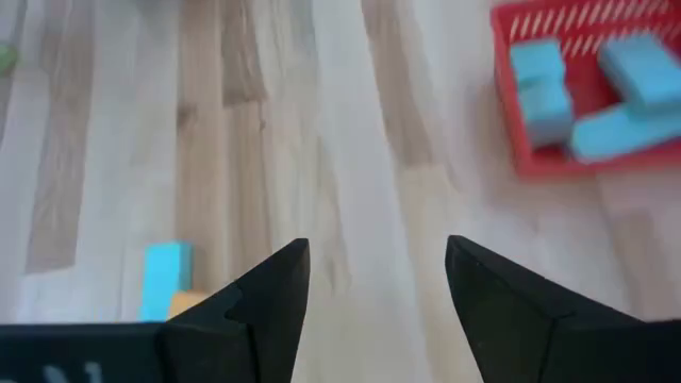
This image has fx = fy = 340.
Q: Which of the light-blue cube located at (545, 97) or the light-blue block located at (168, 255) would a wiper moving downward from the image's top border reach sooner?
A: the light-blue cube
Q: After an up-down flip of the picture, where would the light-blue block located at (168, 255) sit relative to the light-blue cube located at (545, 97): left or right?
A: left
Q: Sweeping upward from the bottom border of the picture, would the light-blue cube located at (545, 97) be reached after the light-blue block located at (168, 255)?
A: yes
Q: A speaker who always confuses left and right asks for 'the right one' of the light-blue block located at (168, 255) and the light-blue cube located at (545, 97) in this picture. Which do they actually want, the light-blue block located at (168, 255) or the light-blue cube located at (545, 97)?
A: the light-blue block
